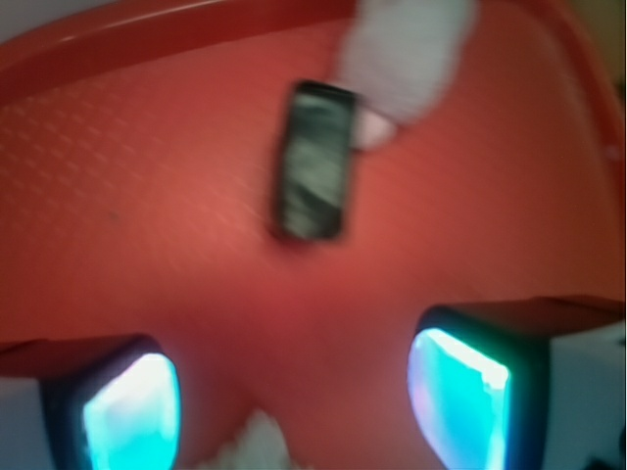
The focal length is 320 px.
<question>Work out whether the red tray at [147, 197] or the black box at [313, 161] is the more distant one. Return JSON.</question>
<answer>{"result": "red tray"}</answer>
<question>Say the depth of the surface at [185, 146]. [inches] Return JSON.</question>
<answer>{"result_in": 4.9}</answer>
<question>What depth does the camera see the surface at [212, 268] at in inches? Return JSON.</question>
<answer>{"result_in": 4.9}</answer>
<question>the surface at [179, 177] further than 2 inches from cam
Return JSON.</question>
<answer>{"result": true}</answer>
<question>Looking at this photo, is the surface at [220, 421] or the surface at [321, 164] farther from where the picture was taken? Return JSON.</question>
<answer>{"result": "surface at [220, 421]"}</answer>
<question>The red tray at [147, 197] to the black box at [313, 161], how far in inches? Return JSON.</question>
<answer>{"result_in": 2.7}</answer>
